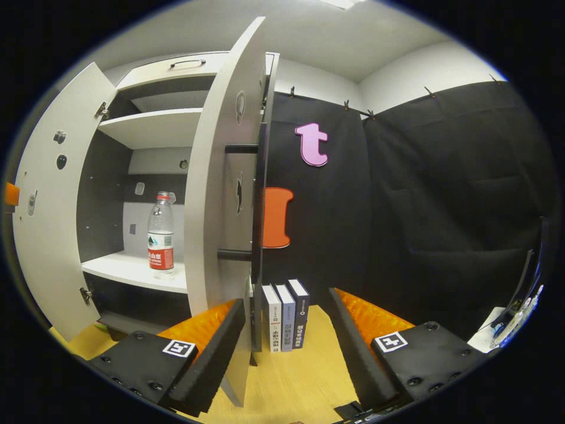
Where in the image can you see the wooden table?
(296, 383)

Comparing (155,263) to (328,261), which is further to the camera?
(328,261)

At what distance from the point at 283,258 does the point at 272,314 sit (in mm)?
430

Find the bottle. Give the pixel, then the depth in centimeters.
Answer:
(160, 232), 35.9 centimeters

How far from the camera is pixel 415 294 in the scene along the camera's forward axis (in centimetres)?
68.7

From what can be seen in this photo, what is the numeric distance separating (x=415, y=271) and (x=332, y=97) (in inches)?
67.17

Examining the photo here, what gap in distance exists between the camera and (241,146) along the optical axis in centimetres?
15.2

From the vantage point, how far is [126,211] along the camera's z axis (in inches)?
21.59

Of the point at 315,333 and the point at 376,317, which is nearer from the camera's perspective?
the point at 376,317

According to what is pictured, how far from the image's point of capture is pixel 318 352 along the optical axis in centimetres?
49.2

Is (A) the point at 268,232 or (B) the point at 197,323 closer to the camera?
(B) the point at 197,323

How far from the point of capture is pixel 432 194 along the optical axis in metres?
0.708

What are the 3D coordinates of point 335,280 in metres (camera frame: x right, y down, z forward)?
(0.302, 0.436, 0.963)

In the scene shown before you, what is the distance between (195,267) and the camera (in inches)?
4.42

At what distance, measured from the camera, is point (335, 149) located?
1014 mm

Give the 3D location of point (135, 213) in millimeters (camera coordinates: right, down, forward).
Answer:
(-568, 2, 565)

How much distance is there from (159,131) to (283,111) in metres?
0.744

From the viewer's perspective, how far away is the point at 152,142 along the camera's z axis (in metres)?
0.526

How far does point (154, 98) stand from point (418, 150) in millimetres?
1243
